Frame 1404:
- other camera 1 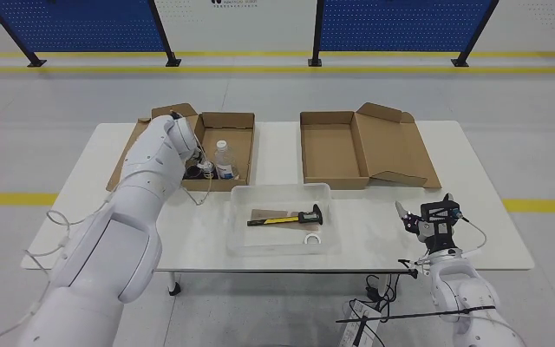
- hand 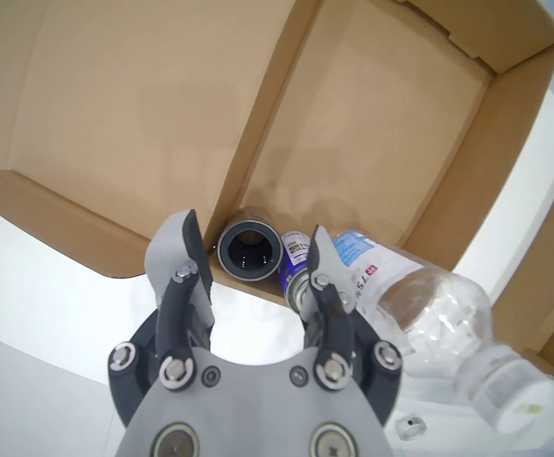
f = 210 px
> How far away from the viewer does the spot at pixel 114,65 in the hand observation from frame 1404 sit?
I'd estimate 5.7 inches.
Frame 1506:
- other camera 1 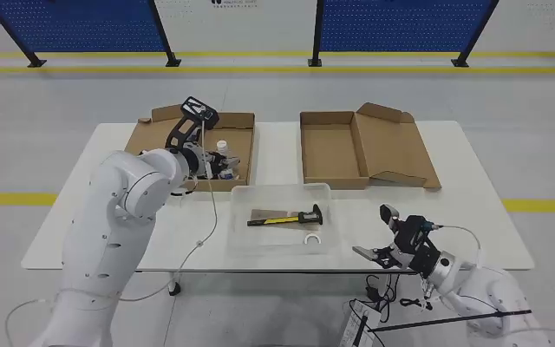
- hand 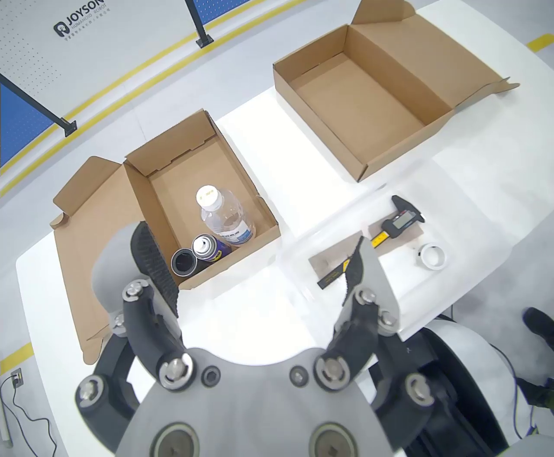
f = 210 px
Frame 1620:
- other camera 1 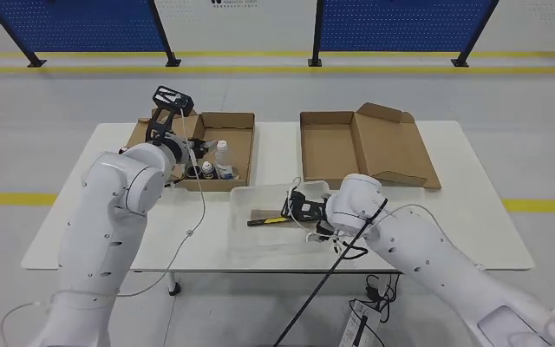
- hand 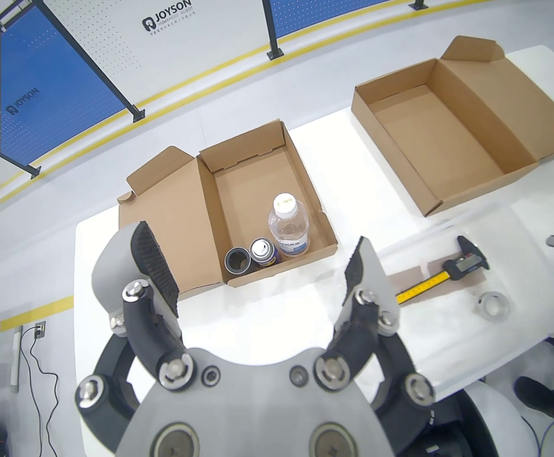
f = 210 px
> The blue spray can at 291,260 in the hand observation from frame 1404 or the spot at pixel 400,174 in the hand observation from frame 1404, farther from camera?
The spot at pixel 400,174 in the hand observation from frame 1404, it's more distant.
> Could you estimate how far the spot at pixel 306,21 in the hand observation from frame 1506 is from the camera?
It's about 66.1 inches away.
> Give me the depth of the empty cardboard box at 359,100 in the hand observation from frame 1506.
Around 18.4 inches.
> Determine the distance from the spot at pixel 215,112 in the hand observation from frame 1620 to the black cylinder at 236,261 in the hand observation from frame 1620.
72.8 inches
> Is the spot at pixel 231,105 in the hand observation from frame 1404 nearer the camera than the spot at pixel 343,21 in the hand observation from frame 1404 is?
yes
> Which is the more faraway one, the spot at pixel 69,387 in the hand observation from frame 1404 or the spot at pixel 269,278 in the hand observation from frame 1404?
The spot at pixel 69,387 in the hand observation from frame 1404 is further away.
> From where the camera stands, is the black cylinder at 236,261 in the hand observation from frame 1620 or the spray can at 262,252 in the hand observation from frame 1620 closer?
The spray can is closer to the camera.
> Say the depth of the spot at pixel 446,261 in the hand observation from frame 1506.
Looks like 13.8 inches.
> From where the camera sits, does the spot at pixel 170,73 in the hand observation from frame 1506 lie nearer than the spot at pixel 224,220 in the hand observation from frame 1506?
no
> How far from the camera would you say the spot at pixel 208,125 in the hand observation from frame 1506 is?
It's roughly 18.6 inches from the lens.
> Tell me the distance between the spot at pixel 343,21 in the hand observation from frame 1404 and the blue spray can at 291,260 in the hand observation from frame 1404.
Roughly 9.0 inches.
